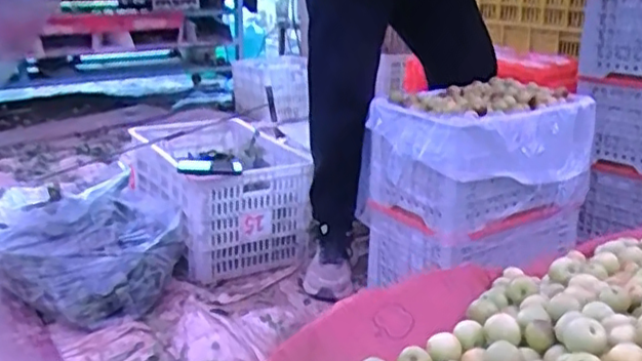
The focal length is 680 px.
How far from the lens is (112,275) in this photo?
4.780 ft

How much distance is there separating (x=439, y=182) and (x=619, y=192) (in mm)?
800

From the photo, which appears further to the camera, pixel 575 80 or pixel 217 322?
pixel 575 80

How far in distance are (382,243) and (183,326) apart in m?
0.51

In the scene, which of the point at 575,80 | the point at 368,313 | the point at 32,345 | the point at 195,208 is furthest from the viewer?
the point at 575,80

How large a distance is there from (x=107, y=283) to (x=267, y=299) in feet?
1.19

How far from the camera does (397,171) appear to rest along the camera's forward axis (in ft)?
4.89

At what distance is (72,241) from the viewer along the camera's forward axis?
1501 millimetres

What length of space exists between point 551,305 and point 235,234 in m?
1.14

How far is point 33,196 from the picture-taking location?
1.67 metres

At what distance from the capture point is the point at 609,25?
73.32 inches

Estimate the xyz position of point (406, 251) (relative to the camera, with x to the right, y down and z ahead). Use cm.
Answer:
(20.0, 16.7, 159.4)

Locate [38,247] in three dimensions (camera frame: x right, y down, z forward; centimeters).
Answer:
(-62.5, 14.9, 150.9)

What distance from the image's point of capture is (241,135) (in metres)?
2.13

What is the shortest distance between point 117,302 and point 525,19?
5.583 feet

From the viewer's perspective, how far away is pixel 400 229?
159.2 centimetres

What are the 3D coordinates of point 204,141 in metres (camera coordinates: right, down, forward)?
(-0.351, -0.119, 2.057)

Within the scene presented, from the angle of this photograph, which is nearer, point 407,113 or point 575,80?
point 407,113

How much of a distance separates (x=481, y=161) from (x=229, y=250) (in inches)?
26.93

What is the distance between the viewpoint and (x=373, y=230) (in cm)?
165.9

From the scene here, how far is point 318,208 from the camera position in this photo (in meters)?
1.81

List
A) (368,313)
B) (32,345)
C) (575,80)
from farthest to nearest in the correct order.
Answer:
(575,80)
(32,345)
(368,313)
